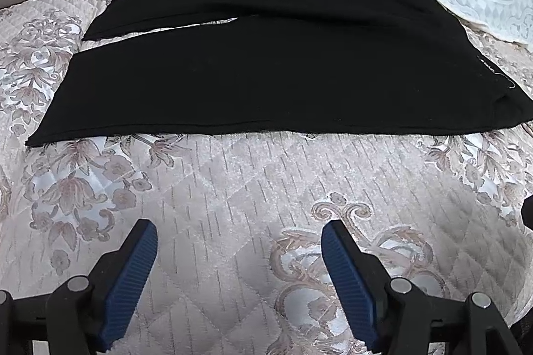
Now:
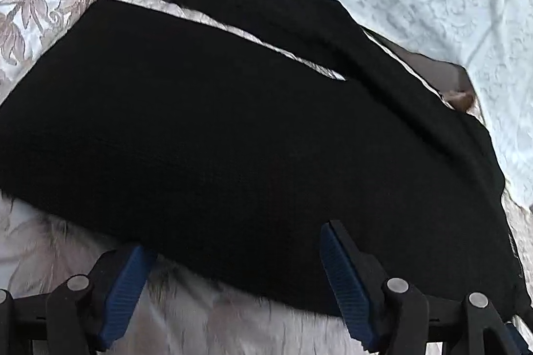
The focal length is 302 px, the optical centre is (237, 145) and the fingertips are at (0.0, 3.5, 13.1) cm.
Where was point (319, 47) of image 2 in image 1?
[220, 11]
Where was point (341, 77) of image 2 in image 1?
[235, 18]
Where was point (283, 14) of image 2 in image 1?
[187, 4]
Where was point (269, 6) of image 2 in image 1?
[178, 4]
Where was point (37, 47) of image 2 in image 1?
[51, 93]
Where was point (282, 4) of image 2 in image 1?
out of view
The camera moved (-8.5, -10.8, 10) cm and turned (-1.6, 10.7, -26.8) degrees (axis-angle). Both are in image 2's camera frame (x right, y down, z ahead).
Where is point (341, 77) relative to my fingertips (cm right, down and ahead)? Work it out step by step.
In image 1: (235, 18)
Lens distortion: small
Corrected for the turn = (235, 18) rotated by (1.6, -10.7, 26.8) degrees = (240, 8)
Shift in x = 240 − 341 = -101 px
Pixels from centre = 240 − 237 = 3 px
Depth = (focal length × move right − pixels from centre × move ahead) / shift = (302 × (-8.5) − 3 × 10) / (-101) = (-2567 − 30) / (-101) = -2597 / (-101) = 25.7 cm
Right of the camera ≈ 9.4 cm
Down from the camera ≈ -6.2 cm
Offset = (right, down, depth) − fingertips = (9.4, -6.2, 25.7) − (0.0, 3.5, 13.1) = (9.4, -9.7, 12.6) cm
Would closing now pinch that exact spot? no
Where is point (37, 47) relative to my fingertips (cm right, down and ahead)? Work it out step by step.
In image 1: (51, 93)
Lens distortion: too large to triangulate
Depth ≈ 15.3 cm
Right of the camera ≈ -12.7 cm
Down from the camera ≈ -6.2 cm
Offset = (right, down, depth) − fingertips = (-12.7, -6.2, 15.3) − (0.0, 3.5, 13.1) = (-12.7, -9.7, 2.2) cm
Would closing now pinch that exact spot? no
